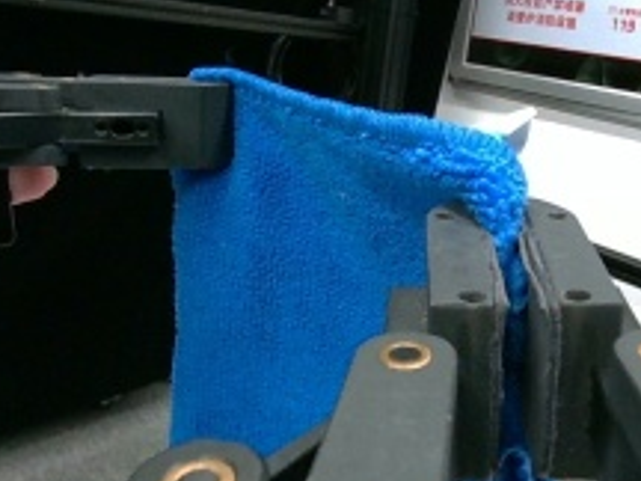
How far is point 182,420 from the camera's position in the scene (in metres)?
0.231

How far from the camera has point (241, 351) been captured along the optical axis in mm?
198

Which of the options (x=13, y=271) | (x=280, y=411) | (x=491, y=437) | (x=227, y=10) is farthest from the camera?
(x=13, y=271)

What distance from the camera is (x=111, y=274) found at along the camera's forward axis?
5.168ft

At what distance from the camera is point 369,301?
0.152 metres

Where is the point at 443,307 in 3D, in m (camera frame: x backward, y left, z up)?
(-0.078, -0.015, -0.008)

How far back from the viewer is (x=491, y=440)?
3.16 inches

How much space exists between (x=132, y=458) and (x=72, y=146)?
1.560 m

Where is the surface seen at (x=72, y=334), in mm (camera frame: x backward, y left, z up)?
(-1579, 544, -208)

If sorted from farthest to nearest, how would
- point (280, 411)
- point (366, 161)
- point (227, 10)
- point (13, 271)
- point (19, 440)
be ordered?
point (19, 440) > point (13, 271) > point (227, 10) > point (280, 411) > point (366, 161)

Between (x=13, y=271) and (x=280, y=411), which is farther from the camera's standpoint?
(x=13, y=271)

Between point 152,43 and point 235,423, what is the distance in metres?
1.204

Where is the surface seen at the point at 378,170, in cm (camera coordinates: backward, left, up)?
(-14.3, -1.3, 1.6)

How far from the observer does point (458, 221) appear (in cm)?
10.5

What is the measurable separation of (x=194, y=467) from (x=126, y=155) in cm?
13.4

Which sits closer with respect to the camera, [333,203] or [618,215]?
[333,203]

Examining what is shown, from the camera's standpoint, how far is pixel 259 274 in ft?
0.610

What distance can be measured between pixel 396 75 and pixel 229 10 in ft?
1.259

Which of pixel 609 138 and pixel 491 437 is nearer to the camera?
pixel 491 437

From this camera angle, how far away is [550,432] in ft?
0.263

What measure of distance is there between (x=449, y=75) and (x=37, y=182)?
5.074 feet

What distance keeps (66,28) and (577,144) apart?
40.77 inches

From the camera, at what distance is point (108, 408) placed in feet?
5.829
